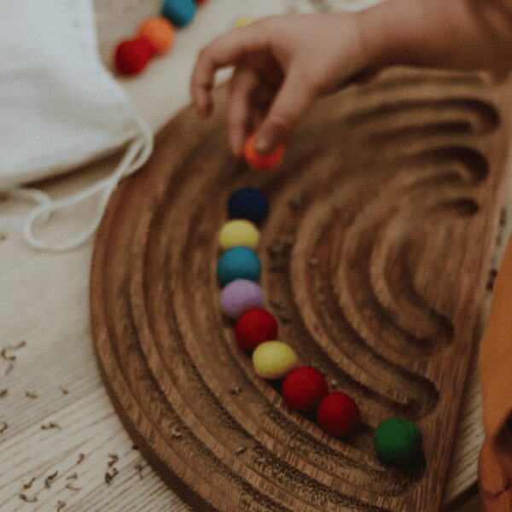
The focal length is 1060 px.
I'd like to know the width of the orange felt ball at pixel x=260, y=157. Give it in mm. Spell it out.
twenty millimetres

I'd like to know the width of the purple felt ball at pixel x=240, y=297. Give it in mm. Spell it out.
twenty-one millimetres

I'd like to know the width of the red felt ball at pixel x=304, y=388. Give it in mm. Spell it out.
twenty-one millimetres

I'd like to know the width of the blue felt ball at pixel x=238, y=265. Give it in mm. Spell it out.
twenty-one millimetres

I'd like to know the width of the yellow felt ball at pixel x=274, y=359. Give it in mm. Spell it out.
twenty millimetres

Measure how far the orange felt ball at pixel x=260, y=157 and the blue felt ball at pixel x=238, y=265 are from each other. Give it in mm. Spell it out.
sixty millimetres

